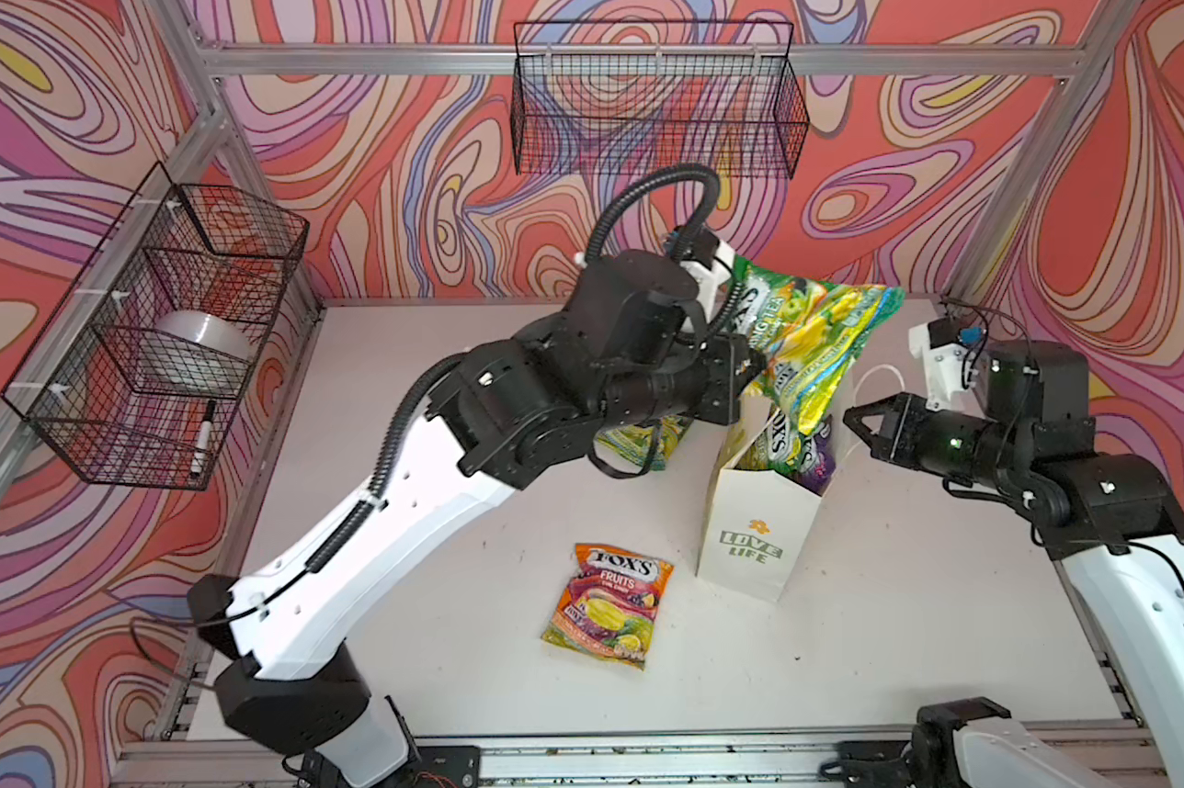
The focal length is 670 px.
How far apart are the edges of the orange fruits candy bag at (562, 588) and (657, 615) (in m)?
0.13
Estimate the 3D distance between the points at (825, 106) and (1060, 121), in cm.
33.8
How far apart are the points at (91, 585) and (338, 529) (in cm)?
55.4
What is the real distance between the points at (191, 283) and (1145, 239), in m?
1.16
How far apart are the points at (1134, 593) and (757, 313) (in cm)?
31.7
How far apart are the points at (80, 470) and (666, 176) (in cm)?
67.3
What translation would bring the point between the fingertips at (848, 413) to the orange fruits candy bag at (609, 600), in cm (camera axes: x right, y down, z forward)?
-25.3, 24.4, 13.4
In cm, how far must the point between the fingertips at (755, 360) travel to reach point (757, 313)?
4.4
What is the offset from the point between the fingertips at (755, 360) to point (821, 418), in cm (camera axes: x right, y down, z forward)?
3.6, 4.6, -6.8
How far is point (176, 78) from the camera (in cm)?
89.8
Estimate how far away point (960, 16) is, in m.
0.92
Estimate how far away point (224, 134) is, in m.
0.96
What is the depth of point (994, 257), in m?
1.17
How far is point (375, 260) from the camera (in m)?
1.20
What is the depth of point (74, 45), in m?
0.72
